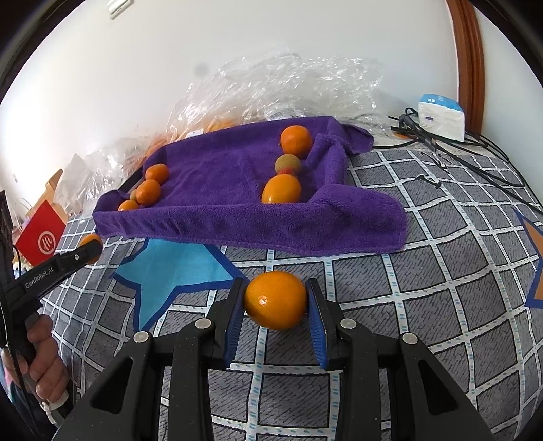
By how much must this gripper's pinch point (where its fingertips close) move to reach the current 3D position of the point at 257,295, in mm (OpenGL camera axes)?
(-10, 5, 30)

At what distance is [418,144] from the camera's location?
233mm

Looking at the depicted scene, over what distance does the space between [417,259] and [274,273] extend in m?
0.102

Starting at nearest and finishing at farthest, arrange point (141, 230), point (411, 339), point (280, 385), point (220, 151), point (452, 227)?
point (411, 339) → point (280, 385) → point (452, 227) → point (141, 230) → point (220, 151)

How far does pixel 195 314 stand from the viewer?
0.135 meters

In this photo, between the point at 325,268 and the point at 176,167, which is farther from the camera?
the point at 176,167

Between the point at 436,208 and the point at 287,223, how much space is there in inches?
5.23

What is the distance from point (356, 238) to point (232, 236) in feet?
0.311

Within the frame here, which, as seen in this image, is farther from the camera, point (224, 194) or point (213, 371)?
point (224, 194)

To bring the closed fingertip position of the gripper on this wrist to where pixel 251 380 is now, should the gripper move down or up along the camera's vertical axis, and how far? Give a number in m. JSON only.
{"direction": "down", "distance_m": 0.048}

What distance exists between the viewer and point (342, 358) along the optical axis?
0.063 m

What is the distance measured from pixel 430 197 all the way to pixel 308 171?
0.127 m

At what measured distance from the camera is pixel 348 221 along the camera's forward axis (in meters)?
0.133

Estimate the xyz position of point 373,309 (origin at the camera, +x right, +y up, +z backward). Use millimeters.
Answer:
(59, -47, -109)

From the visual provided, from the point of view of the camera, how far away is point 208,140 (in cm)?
32.3

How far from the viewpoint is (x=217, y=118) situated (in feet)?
1.201

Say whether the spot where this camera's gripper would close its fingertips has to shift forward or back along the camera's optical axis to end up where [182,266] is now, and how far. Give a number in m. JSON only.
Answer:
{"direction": "forward", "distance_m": 0.041}

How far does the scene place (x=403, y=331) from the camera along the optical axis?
94mm

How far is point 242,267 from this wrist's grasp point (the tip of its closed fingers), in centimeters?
3.9

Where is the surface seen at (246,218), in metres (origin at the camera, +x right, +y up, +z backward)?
(-0.021, 0.009, -0.150)

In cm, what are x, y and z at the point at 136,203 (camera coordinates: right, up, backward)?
(-18.7, 3.8, -23.6)

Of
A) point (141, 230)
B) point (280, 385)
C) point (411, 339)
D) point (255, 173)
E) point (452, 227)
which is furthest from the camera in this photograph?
point (255, 173)

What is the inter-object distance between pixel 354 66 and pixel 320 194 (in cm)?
29.1

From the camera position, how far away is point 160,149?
0.345 m

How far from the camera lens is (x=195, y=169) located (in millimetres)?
294

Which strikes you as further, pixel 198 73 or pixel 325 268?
pixel 198 73

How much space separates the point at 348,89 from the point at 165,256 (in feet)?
1.244
